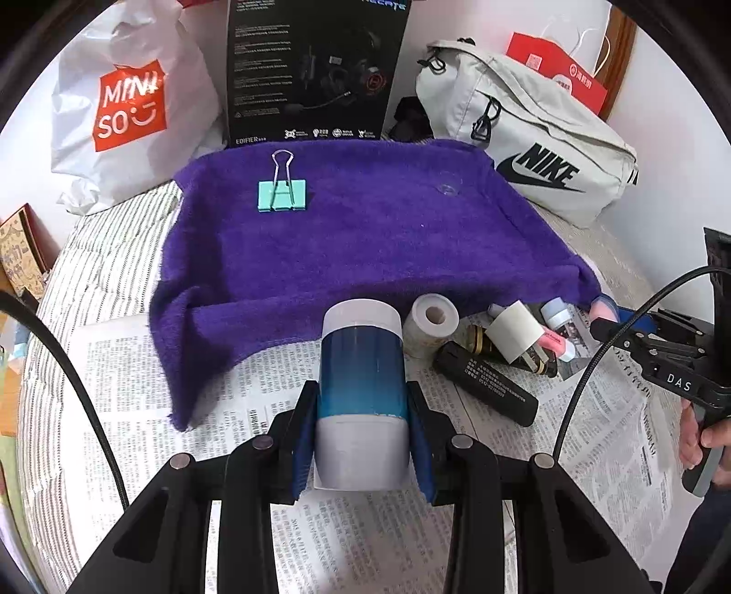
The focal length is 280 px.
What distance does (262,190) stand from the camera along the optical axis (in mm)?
215

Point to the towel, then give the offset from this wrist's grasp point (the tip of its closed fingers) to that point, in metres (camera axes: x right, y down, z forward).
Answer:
(366,238), offset (0.005, -0.098, 0.088)

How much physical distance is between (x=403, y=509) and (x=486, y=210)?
0.969 ft

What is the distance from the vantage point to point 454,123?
288 millimetres

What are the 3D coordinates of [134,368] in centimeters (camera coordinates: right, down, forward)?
(-14.4, 3.2, 13.4)

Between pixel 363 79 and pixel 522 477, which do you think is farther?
pixel 363 79

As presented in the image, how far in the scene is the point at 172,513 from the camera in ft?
0.143

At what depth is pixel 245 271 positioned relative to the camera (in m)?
0.184

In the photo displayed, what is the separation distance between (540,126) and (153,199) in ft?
1.599

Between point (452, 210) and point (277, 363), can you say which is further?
point (452, 210)

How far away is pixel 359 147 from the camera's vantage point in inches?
10.36

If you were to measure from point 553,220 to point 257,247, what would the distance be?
1.291ft

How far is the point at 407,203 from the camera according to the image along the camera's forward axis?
0.844 ft

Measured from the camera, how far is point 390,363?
102 millimetres

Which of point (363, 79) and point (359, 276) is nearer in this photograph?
point (359, 276)

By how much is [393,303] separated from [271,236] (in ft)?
0.376

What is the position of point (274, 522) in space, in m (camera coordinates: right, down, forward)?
(-0.042, 0.101, 0.106)

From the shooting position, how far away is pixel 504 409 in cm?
15.0

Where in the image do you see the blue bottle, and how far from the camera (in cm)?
[361,393], 9.2 cm
